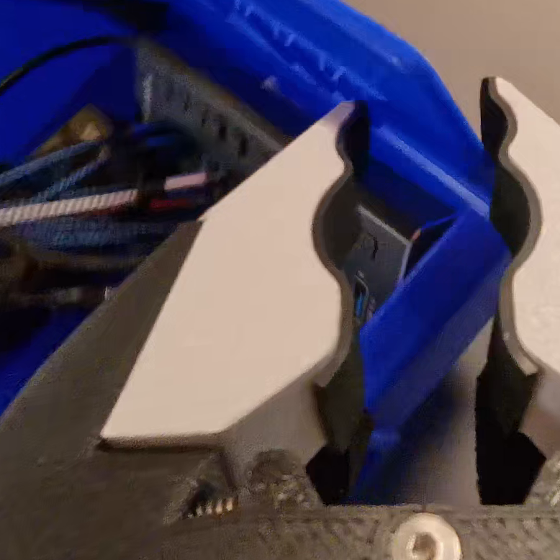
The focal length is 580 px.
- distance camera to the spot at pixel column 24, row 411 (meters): 0.080
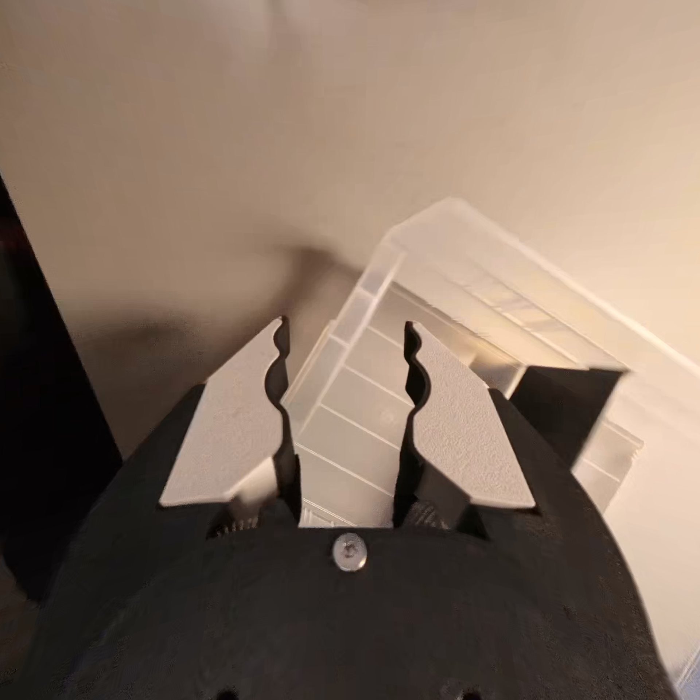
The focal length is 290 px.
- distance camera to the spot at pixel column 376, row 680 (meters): 0.038
